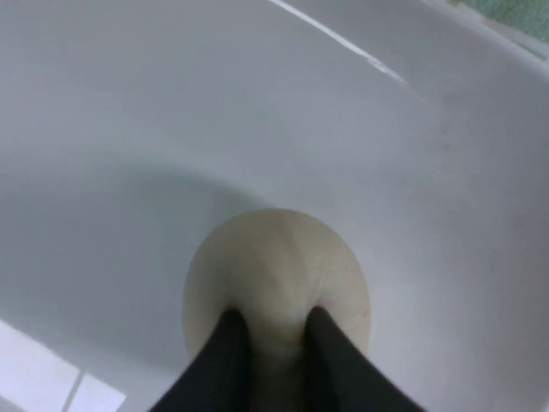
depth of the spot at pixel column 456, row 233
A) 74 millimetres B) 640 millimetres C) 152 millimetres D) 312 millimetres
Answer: C)
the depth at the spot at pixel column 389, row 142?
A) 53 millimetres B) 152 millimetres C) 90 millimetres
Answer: B)
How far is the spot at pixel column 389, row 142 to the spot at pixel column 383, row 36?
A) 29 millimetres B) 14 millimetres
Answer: A)
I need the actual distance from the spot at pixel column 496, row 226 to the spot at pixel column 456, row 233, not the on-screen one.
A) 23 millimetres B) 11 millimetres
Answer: B)
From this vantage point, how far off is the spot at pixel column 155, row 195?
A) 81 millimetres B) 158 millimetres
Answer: B)
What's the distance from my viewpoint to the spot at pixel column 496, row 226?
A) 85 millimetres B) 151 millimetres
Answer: B)
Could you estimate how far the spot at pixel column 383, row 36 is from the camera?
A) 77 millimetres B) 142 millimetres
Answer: B)
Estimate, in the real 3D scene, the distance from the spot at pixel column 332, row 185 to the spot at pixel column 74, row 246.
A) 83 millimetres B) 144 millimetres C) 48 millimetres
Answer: A)
